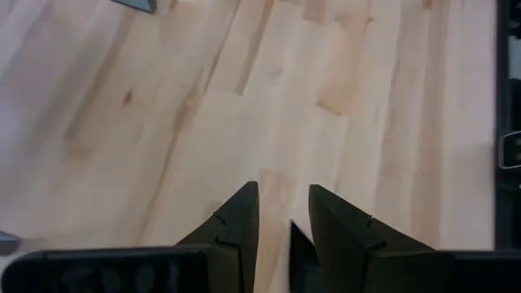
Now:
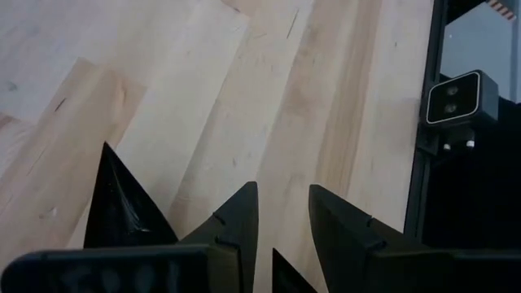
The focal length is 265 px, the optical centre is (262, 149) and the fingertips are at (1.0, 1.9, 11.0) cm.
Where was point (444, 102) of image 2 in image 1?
[514, 150]
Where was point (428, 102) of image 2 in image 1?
[501, 149]
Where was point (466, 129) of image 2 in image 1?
out of view
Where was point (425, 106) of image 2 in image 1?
[498, 152]
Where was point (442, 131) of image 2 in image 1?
[519, 174]
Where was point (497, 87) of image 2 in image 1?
out of view
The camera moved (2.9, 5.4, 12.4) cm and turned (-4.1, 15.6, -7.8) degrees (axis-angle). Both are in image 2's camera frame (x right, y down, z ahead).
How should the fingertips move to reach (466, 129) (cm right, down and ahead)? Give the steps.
In image 1: out of view, so can't triangulate
Estimated depth ≈ 22.8 cm
Right of the camera ≈ 17.8 cm
Down from the camera ≈ -1.8 cm
Offset = (right, down, depth) − fingertips = (17.8, -1.8, 22.8) − (1.0, 1.9, 11.0) = (16.8, -3.7, 11.8) cm
Between the fingers? no
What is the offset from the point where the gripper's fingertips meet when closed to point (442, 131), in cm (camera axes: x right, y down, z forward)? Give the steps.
In image 1: (519, 174)
Lens distortion: small
With the camera's turn undone = (519, 174) rotated by (4.1, -15.6, 7.8) degrees = (402, 176)
Shift in y = 176 − 131 = 45 px
Pixels from centre = 176 − 149 = 27 px
Depth = (focal length × move down − pixels from centre × move ahead) / shift = (265 × 5.4 − 27 × 12.4) / 45 = (1431 − 334.8) / 45 = 1096.2 / 45 = 24.4 cm
Right of the camera ≈ 16.8 cm
Down from the camera ≈ -1.7 cm
Offset = (right, down, depth) − fingertips = (16.8, -1.7, 24.4) − (1.0, 1.9, 11.0) = (15.8, -3.6, 13.4) cm
Between the fingers? no
